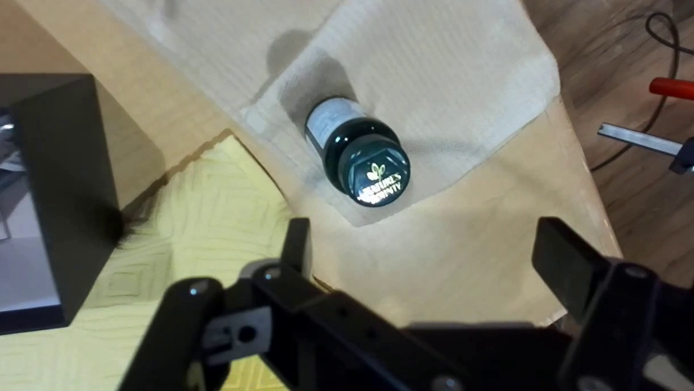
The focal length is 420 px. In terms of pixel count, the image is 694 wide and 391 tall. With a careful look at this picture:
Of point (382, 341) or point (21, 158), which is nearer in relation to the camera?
point (382, 341)

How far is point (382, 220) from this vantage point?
1.225 ft

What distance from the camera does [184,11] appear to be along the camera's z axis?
26.6 cm

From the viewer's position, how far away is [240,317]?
110 millimetres

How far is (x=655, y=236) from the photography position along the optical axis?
63.01 inches

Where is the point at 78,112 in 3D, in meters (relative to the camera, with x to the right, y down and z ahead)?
(-0.162, -0.050, 0.250)

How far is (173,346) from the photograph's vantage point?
87mm

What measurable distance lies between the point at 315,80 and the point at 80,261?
0.19 metres

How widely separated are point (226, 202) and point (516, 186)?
0.858 ft

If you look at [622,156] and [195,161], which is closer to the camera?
[195,161]

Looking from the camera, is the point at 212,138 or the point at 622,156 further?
the point at 622,156

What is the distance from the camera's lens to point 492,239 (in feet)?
1.34

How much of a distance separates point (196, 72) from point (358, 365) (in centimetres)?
25.7

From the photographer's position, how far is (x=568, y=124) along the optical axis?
0.38 metres

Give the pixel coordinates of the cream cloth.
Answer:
(436,72)

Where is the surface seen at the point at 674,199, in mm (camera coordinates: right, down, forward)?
(1210, 15, 1536)

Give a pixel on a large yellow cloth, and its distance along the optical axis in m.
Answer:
(208, 215), 0.323 m

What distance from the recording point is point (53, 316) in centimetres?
22.4

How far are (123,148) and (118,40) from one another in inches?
2.92

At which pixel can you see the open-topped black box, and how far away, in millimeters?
(67, 192), 231 millimeters
